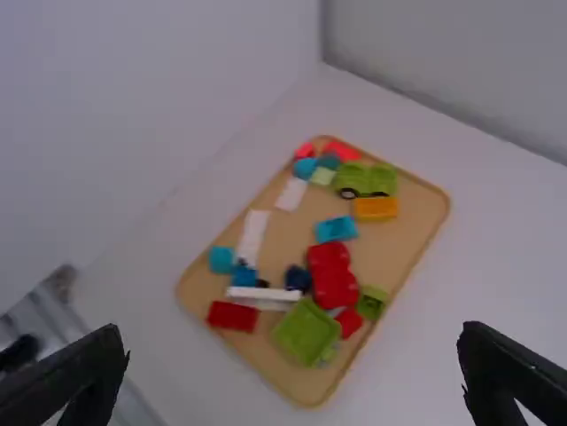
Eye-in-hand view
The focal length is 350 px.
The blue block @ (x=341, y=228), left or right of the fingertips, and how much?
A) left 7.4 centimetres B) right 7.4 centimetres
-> B) right 7.4 centimetres
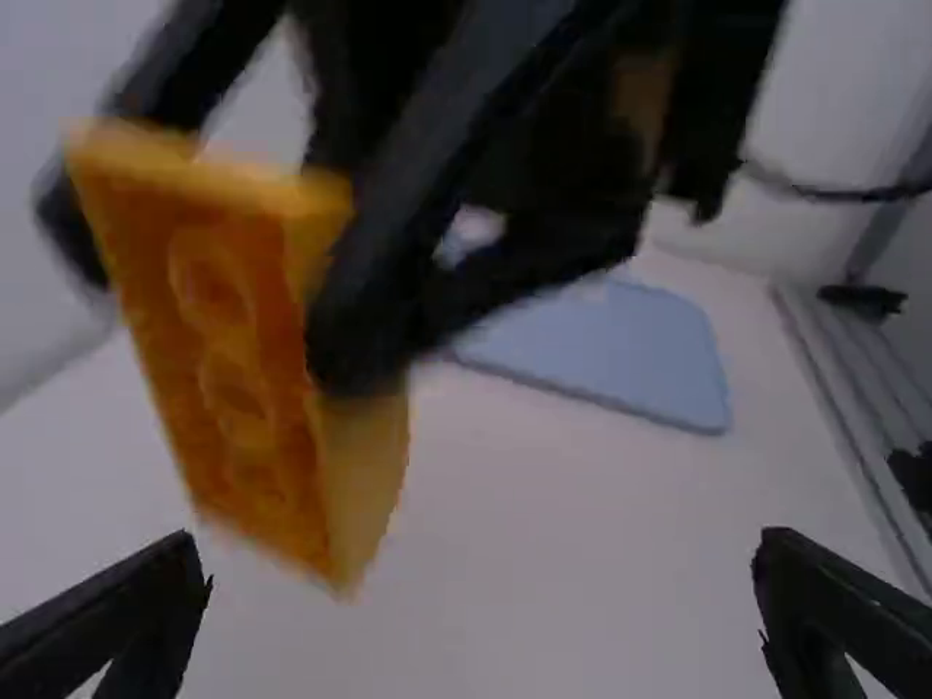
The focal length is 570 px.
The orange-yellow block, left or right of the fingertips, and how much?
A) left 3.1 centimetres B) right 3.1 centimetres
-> A) left 3.1 centimetres
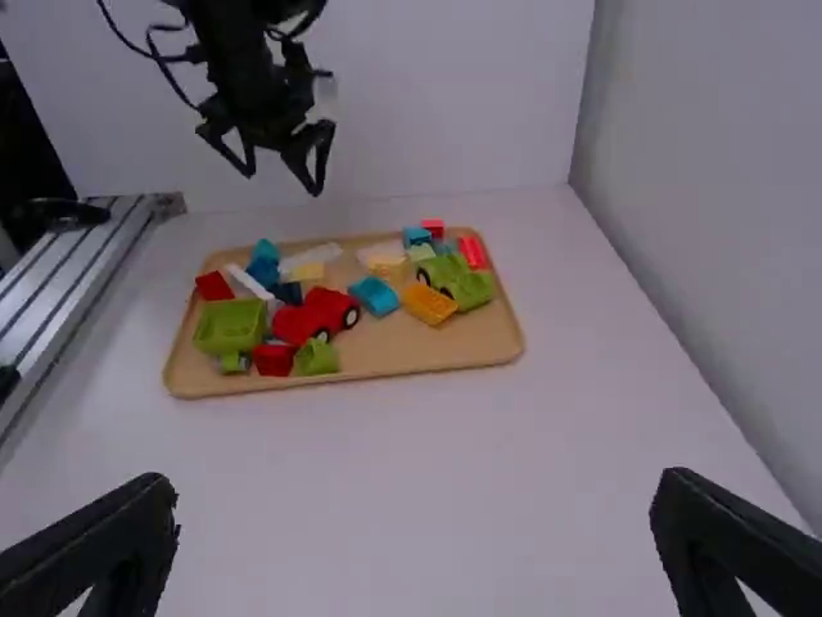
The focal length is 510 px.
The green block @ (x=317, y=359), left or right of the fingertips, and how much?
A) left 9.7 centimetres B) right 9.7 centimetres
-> A) left 9.7 centimetres
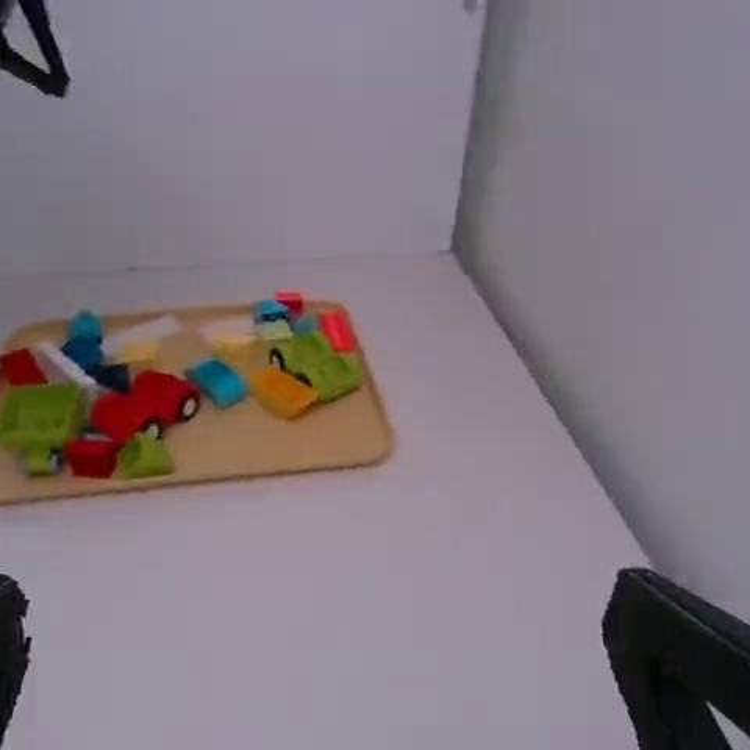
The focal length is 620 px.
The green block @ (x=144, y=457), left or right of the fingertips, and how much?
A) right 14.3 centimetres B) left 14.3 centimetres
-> B) left 14.3 centimetres
